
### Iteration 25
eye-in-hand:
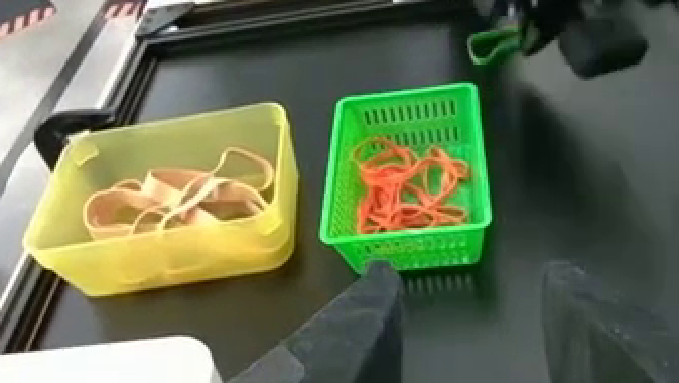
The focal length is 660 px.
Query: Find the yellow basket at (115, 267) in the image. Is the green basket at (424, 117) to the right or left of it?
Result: Right.
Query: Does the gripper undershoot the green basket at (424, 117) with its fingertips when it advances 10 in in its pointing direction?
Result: Yes.
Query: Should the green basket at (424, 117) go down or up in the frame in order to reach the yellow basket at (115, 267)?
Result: Down.
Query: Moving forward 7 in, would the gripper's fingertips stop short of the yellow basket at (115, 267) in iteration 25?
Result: Yes.

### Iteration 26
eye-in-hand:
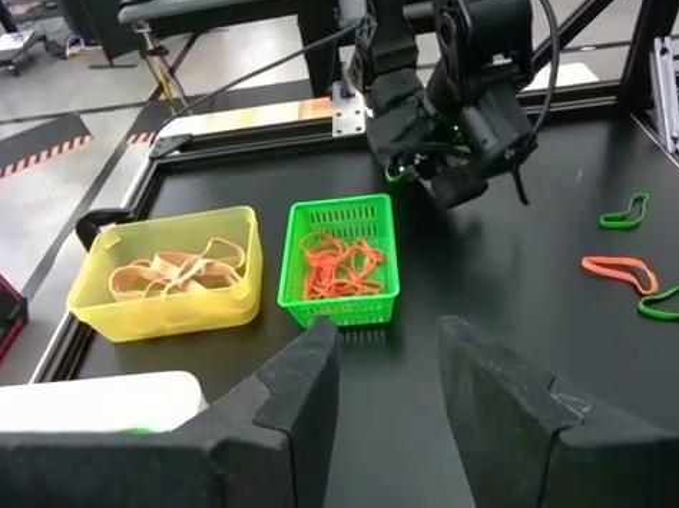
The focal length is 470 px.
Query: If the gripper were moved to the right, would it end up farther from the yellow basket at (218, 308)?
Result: Yes.
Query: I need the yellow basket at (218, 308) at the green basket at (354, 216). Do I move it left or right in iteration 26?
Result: Right.
